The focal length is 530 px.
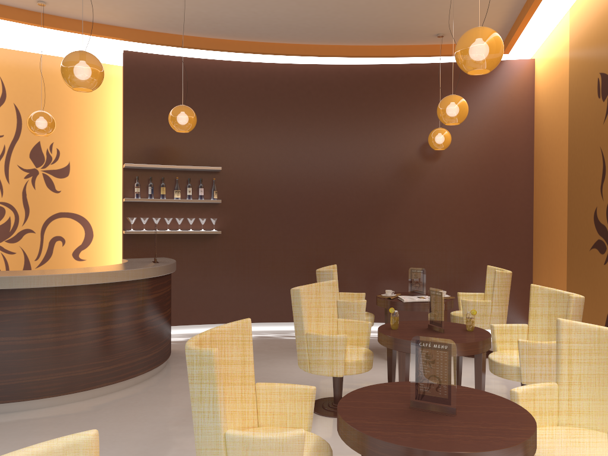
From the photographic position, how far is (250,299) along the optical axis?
24.5 feet

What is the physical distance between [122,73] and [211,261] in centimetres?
306

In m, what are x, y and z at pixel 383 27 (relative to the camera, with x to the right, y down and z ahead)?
(1.00, -2.53, 6.65)

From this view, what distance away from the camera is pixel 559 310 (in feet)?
14.1

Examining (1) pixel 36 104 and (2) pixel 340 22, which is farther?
(1) pixel 36 104

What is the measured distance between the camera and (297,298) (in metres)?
4.14

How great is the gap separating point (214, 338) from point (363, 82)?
571 centimetres

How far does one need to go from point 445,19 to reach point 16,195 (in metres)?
5.96

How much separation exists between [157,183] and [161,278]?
2.22 metres

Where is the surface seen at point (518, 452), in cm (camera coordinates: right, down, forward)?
(83, 87, 204)

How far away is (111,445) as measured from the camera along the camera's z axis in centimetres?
361

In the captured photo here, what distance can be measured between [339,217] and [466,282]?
2.01 m

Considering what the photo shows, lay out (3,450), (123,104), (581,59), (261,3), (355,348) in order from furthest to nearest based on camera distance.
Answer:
(123,104), (261,3), (581,59), (355,348), (3,450)

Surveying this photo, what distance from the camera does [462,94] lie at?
7.39m

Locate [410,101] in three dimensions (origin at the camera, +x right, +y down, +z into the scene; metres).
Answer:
(1.52, -1.80, 7.49)

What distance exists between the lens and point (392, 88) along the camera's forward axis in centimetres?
751

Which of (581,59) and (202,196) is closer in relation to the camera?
(581,59)

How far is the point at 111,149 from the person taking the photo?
762cm

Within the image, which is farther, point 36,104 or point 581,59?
point 36,104

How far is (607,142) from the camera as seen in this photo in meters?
4.64

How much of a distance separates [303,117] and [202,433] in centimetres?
585

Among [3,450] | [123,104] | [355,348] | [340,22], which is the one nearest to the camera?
[3,450]

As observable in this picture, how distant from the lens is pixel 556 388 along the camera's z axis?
2817mm
